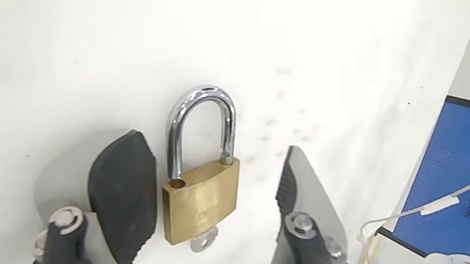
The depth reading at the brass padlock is fourteen centimetres.
